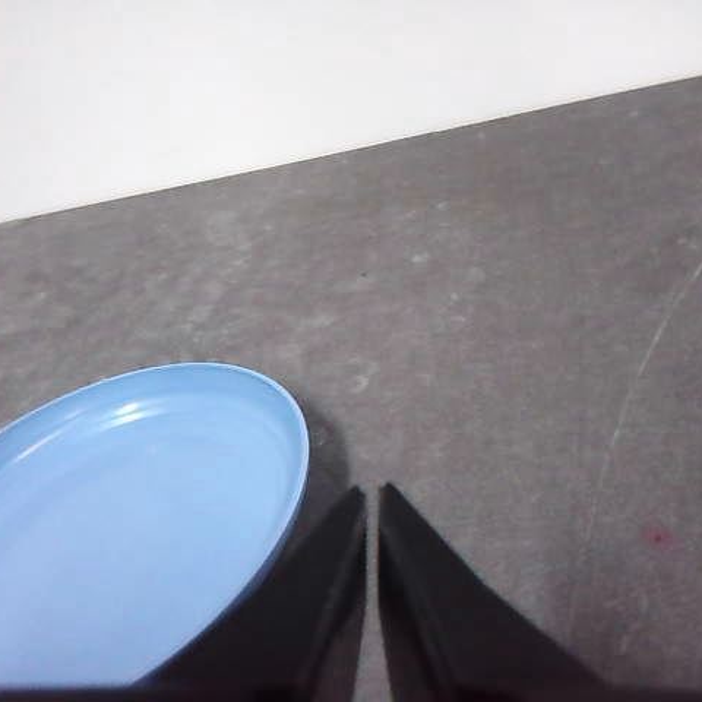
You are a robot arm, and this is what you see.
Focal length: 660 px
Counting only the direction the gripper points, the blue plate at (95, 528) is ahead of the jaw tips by 15 cm.
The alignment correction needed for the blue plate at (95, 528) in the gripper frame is 13 cm left and 12 cm down.
